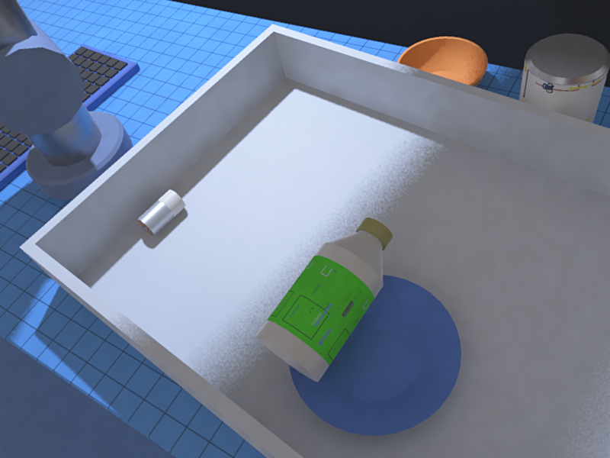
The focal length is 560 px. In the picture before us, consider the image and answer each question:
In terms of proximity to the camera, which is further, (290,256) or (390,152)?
(390,152)

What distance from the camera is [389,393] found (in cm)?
46.9

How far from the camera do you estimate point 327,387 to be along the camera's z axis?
47.7 cm

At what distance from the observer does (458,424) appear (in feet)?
1.467

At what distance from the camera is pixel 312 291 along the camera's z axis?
445mm

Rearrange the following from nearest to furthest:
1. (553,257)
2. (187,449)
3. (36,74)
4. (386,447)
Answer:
1. (386,447)
2. (187,449)
3. (553,257)
4. (36,74)

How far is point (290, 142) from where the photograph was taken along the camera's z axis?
0.678 m

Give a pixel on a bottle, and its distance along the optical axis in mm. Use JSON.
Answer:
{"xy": [328, 300], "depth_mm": 440}

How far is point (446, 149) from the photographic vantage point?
24.53 inches

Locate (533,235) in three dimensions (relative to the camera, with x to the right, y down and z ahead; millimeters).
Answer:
(220, 6, 537)

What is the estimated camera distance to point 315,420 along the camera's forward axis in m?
0.471

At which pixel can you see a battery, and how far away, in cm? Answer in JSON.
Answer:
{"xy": [161, 212], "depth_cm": 61.7}

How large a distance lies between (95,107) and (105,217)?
0.258 metres

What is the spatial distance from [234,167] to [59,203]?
0.742 feet

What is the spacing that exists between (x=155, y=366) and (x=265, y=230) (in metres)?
0.179

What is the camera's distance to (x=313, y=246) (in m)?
0.578

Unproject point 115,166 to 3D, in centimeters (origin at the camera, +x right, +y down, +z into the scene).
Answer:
(-20.5, -6.8, 60.2)

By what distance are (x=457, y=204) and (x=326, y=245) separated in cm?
18.0

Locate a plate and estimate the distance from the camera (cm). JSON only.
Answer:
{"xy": [389, 365], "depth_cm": 48.3}

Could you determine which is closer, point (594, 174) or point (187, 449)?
point (187, 449)
